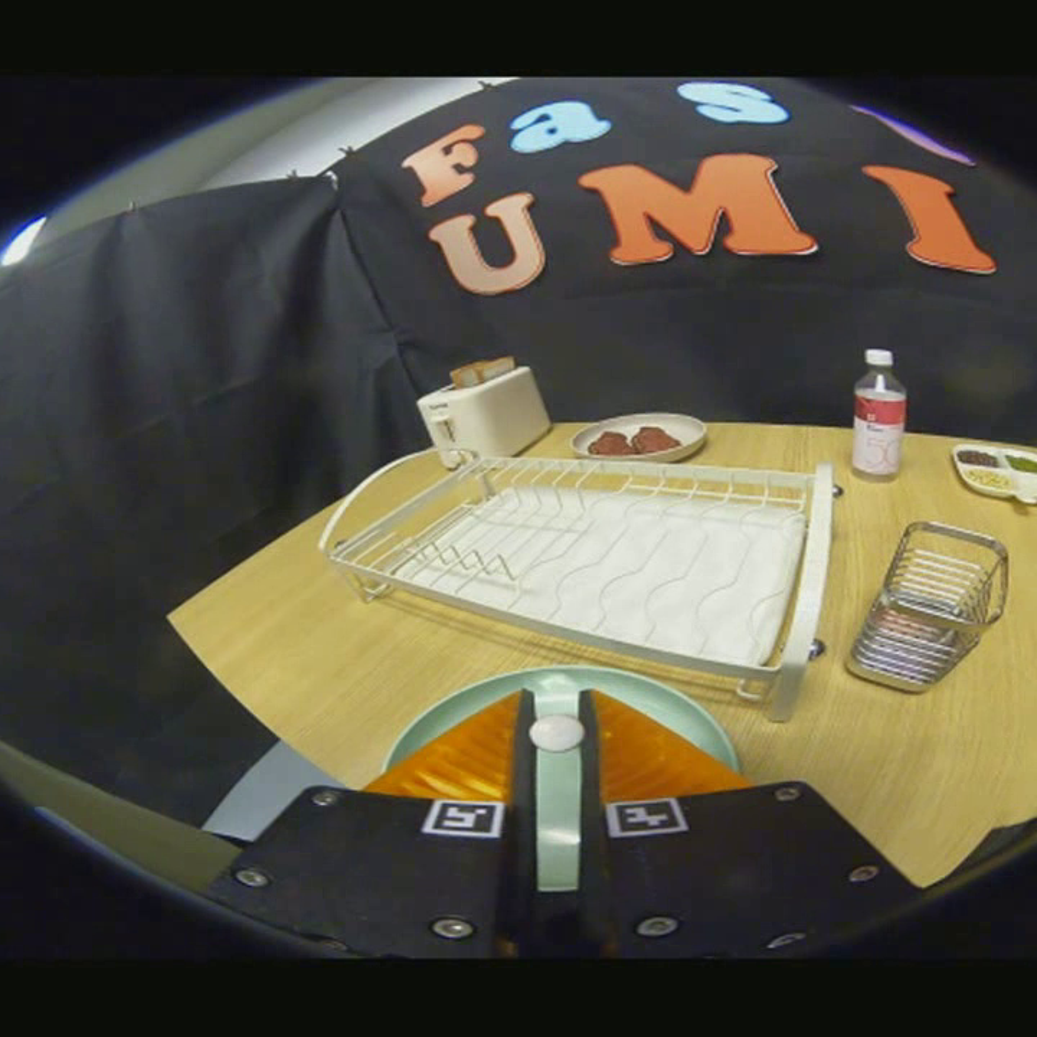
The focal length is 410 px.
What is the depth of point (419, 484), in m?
0.732
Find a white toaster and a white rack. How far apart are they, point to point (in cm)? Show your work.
White toaster: at (488, 419), depth: about 68.1 cm
White rack: at (635, 556), depth: about 39.6 cm
Gap in the image plane: about 27.9 cm
Depth gap = 68.1 - 39.6 = 28.5 cm
Total distance = sqrt(gap in the image plane^2 + depth gap^2) = sqrt(27.9^2 + 28.5^2) = 39.9 cm
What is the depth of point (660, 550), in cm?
39.2
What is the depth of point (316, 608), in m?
0.465
